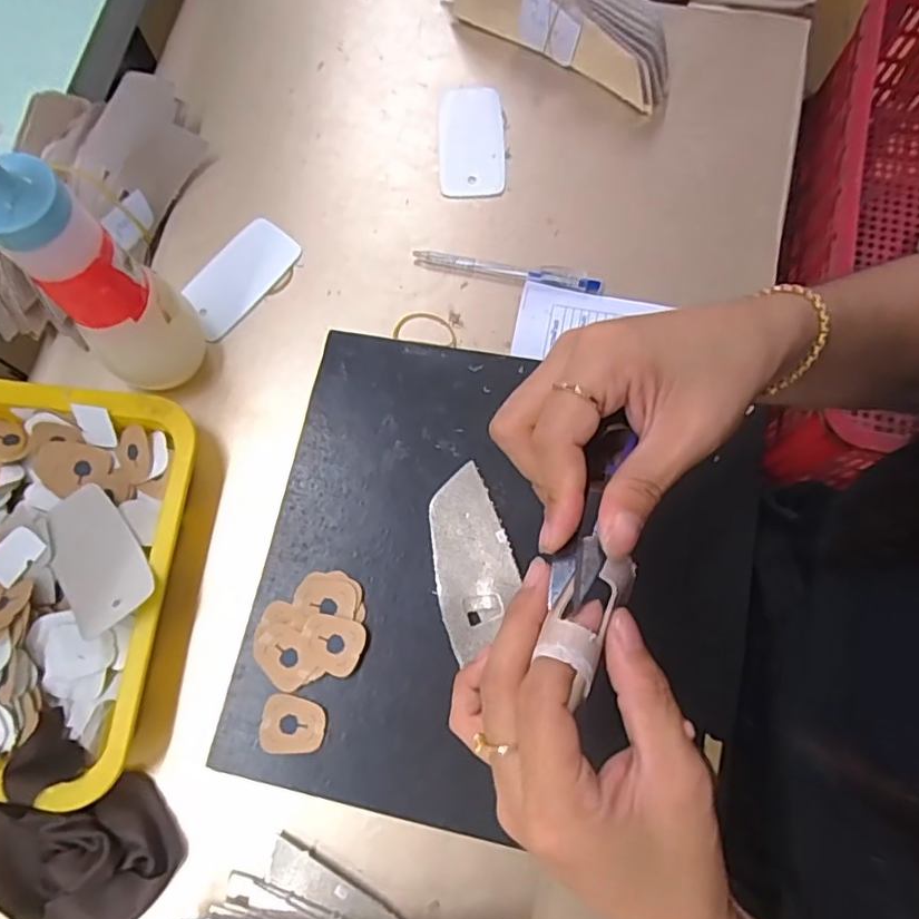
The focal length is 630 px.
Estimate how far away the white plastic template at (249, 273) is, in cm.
48.5
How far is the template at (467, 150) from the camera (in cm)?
50.6
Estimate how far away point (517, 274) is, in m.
0.468
